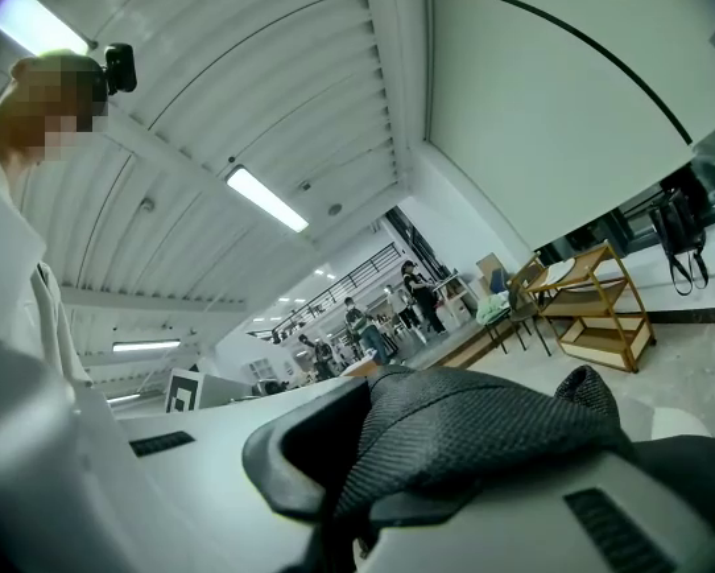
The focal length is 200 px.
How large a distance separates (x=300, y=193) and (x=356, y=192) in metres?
0.950

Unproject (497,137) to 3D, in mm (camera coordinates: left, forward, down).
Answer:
(-1113, 1137, -1192)

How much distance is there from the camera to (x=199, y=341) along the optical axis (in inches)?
132.13

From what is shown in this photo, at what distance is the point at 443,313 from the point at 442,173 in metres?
2.195

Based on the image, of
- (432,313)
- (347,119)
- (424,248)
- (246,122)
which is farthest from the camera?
(424,248)

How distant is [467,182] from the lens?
185.6 centimetres

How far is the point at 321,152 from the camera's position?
6.195 ft

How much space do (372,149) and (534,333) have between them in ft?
9.474

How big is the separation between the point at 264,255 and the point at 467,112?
308.2 cm

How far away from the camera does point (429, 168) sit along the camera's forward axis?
210.0 centimetres

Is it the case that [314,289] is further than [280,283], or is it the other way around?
[314,289]

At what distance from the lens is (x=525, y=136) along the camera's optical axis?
0.904m

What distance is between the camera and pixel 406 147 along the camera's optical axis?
6.956 feet

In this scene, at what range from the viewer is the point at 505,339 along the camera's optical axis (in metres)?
2.028

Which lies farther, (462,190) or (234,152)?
(462,190)

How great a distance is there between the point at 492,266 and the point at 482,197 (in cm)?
89.8

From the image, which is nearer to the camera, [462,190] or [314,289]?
[462,190]

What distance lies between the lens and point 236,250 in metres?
2.467

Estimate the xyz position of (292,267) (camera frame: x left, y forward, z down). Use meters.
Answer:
(1.177, 3.510, -0.338)

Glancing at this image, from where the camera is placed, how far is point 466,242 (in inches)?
98.77

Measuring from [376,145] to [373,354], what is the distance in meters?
2.893

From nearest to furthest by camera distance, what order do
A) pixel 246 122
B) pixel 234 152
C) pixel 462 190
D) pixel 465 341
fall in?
pixel 246 122
pixel 234 152
pixel 462 190
pixel 465 341

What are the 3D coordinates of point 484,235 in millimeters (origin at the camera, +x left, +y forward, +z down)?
(-1447, 1970, -574)
